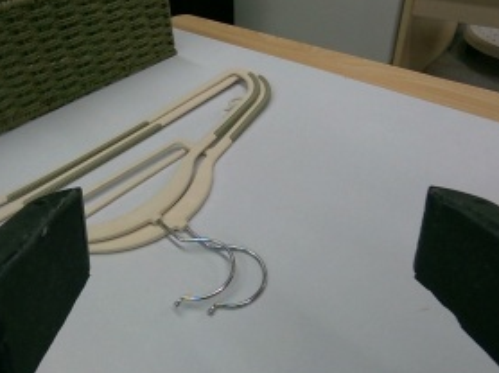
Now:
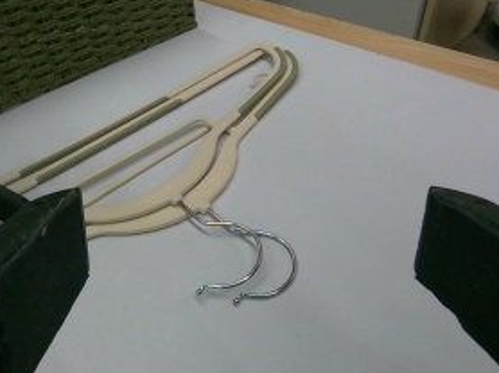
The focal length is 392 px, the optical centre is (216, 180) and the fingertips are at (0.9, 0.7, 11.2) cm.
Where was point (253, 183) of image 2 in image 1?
[228, 201]
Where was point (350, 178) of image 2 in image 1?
[320, 194]
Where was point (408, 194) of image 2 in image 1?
[381, 207]
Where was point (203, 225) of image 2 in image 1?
[180, 241]
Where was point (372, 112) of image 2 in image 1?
[340, 131]
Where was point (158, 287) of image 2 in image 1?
[138, 301]
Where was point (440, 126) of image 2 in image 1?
[403, 144]
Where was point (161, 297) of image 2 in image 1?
[141, 310]
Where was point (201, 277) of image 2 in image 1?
[179, 290]
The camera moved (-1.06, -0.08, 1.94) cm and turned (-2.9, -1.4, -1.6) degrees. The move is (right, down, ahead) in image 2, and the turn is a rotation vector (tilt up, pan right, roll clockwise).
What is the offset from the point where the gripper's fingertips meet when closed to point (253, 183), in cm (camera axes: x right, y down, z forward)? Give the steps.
Same point in image 1: (228, 201)
Lens distortion: small
Without the rotation = (228, 201) rotated by (2.9, 1.4, 1.6) degrees = (237, 182)
Disparity in x = 237 - 253 = -16 px
Pixels from centre = 237 - 216 = 21 px
Depth = (focal length * move right - pixels from centre * move ahead) / disparity = (392 * (-1.06) - 21 * 1.94) / (-16) = (-415.52 - 40.74) / (-16) = -456.26 / (-16) = 28.5 cm
Right of the camera = (x - centre x) * depth / focal length = (253 - 216) * 28.5 / 392 = 2.7 cm
Down from the camera = (y - centre y) * depth / focal length = (183 - 180) * 28.5 / 392 = 0.2 cm
From the fingertips = (right, down, depth) - fingertips = (2.7, 0.2, 28.5) - (0.9, 0.7, 11.2) = (1.8, -0.5, 17.3) cm
Would closing now pinch that exact spot? no
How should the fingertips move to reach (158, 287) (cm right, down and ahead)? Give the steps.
Same point in image 1: (138, 301)
Lens distortion: small
Without the rotation = (138, 301) rotated by (2.9, 1.4, 1.6) degrees = (146, 277)
Disparity in x = 146 - 158 = -12 px
Pixels from centre = 146 - 216 = -70 px
Depth = (focal length * move right - pixels from centre * move ahead) / disparity = (392 * (-1.06) - (-70) * 1.94) / (-12) = (-415.52 - (-135.8)) / (-12) = -279.72 / (-12) = 23.3 cm
Right of the camera = (x - centre x) * depth / focal length = (158 - 216) * 23.3 / 392 = -3.4 cm
Down from the camera = (y - centre y) * depth / focal length = (287 - 180) * 23.3 / 392 = 6.4 cm
From the fingertips = (right, down, depth) - fingertips = (-3.4, 6.4, 23.3) - (0.9, 0.7, 11.2) = (-4.3, 5.7, 12.1) cm
Would closing now pinch that exact spot? no
